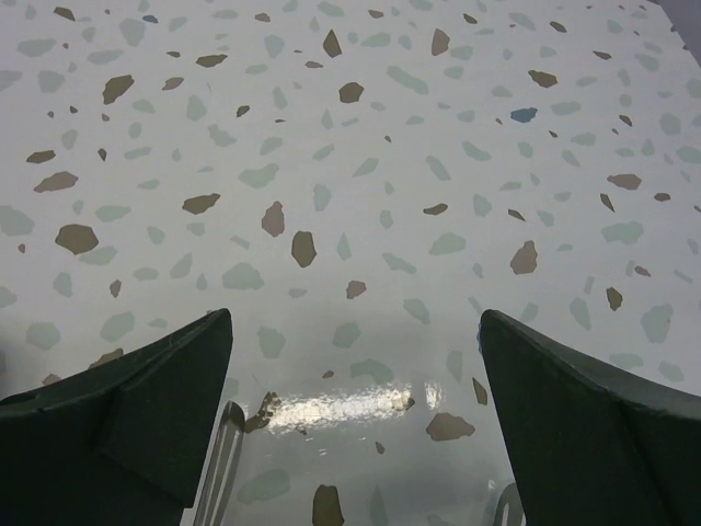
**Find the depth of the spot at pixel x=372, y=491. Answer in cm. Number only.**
17.5

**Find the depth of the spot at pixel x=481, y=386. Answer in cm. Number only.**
19.7

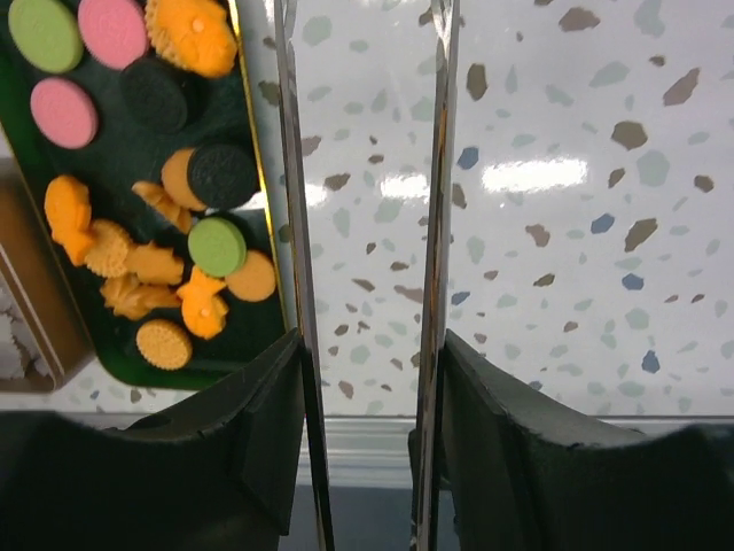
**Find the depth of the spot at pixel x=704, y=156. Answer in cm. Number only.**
27.0

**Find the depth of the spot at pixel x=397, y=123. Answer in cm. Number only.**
28.7

